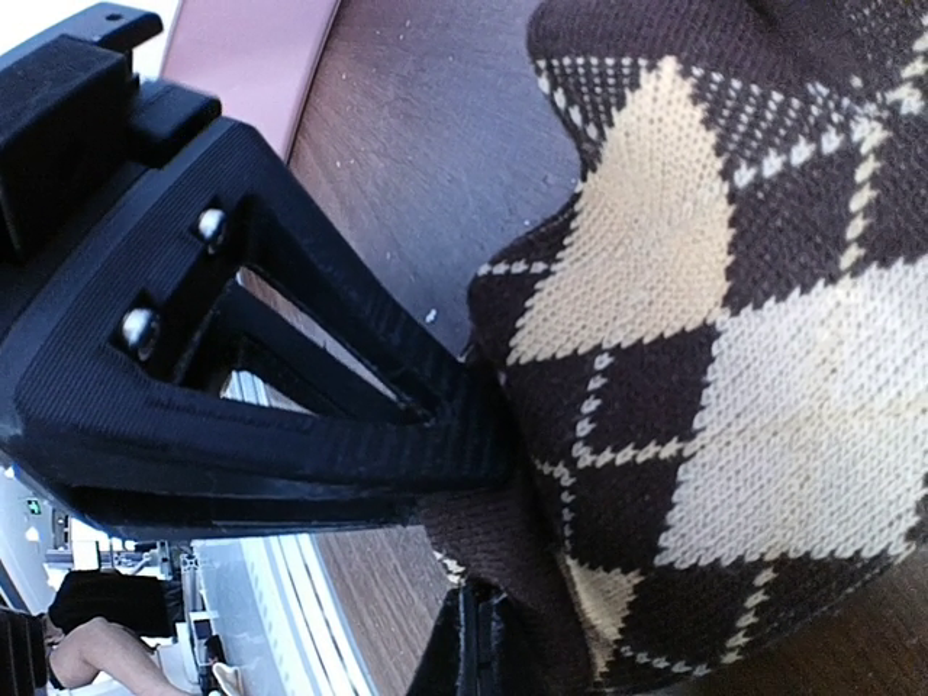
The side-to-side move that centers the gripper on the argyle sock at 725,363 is 30 millimeters to the right.
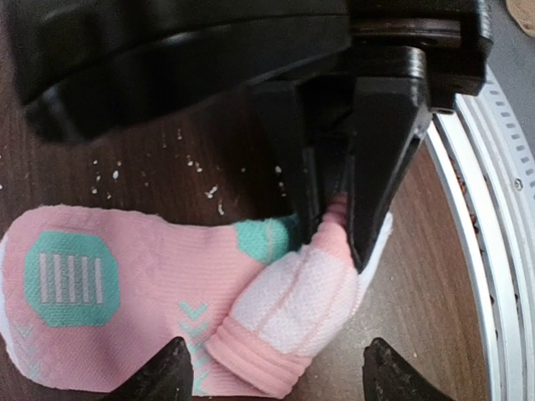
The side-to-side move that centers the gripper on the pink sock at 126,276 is 73 millimeters to the left.
